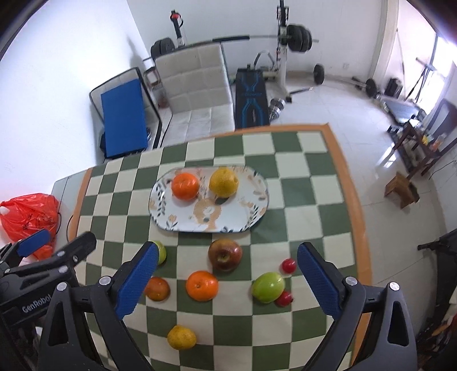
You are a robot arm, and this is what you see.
How wide does the dark red apple seen at (224, 252) measure, in centimetres? Return JSON. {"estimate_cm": 6.2}
Range to the dark red apple seen at (224, 252), in centimetres? Return JSON. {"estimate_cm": 30.1}
